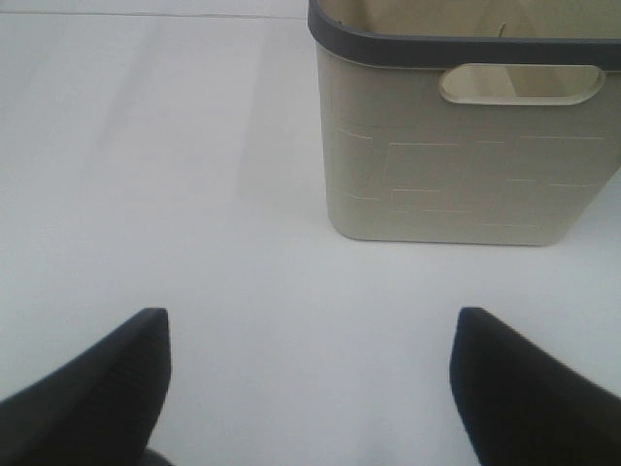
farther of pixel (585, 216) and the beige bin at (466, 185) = pixel (585, 216)
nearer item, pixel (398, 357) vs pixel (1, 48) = pixel (398, 357)
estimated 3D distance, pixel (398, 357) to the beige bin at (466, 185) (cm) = 14.0
